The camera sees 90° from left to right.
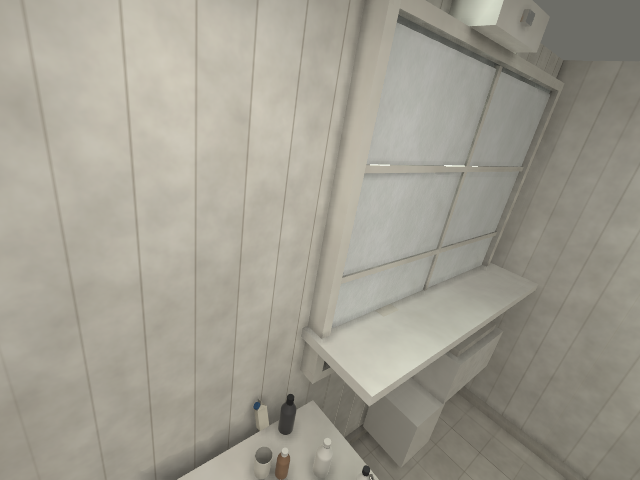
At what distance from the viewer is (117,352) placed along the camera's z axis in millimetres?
929

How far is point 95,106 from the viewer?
0.674m

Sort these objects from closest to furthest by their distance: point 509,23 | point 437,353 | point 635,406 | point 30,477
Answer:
point 30,477
point 509,23
point 437,353
point 635,406

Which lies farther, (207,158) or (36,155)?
(207,158)

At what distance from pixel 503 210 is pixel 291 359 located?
182.3cm

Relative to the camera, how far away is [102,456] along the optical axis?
41.00 inches

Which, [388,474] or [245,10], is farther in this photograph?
[388,474]

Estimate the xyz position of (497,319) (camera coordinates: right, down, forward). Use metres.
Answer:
(1.448, 0.649, 2.600)

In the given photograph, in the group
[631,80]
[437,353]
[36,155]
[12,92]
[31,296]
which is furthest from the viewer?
[631,80]

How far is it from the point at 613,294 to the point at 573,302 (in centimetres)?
22.3

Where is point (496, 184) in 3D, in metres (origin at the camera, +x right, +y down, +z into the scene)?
(1.111, -0.349, 2.007)

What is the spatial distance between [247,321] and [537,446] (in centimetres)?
265.5

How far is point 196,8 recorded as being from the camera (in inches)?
28.21

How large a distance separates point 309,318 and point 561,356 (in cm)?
203.3

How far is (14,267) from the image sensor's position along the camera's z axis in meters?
0.697

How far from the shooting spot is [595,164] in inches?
78.91

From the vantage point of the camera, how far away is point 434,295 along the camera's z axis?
6.245 feet

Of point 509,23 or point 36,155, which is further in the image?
point 509,23

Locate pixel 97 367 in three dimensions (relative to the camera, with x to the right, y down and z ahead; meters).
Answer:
(-0.634, 0.364, 0.909)

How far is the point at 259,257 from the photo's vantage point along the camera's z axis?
1121mm

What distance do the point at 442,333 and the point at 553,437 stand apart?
5.772 ft

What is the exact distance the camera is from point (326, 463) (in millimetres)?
1242

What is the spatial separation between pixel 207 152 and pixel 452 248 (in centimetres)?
158.1
